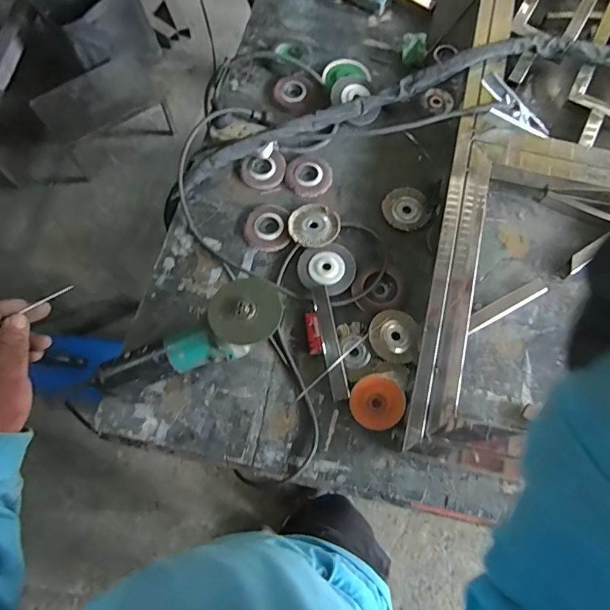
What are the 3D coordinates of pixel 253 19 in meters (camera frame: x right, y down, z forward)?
(-0.101, -0.577, 0.956)

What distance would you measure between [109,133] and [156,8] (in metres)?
0.60

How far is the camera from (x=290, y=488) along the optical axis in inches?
45.70

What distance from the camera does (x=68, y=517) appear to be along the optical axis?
3.699 ft

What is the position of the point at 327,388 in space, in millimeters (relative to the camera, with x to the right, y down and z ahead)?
(36, 134, 660)

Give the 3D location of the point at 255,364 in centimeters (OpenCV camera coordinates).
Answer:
(-7.6, 9.7, 67.6)

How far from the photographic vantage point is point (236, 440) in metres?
0.63

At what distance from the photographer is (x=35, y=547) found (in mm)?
1081

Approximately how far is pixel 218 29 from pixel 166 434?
179.0 cm

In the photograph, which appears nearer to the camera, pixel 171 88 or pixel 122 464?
pixel 122 464

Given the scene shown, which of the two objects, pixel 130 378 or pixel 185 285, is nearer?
pixel 130 378

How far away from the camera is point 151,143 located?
5.253 ft

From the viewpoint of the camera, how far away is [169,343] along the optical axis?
0.63 m

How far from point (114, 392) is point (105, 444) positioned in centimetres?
70.3

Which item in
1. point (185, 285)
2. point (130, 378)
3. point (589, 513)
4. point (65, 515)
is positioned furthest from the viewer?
point (65, 515)

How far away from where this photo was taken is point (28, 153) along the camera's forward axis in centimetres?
162.2

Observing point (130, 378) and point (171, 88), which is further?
point (171, 88)

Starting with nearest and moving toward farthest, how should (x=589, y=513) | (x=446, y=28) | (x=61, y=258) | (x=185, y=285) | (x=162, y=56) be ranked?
(x=589, y=513) < (x=185, y=285) < (x=446, y=28) < (x=61, y=258) < (x=162, y=56)

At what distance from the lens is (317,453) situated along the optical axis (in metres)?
0.62

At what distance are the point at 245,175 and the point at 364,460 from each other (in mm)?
535

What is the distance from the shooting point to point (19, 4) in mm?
1492

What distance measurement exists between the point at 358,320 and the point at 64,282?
1216 mm

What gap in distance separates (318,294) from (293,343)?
0.291 ft
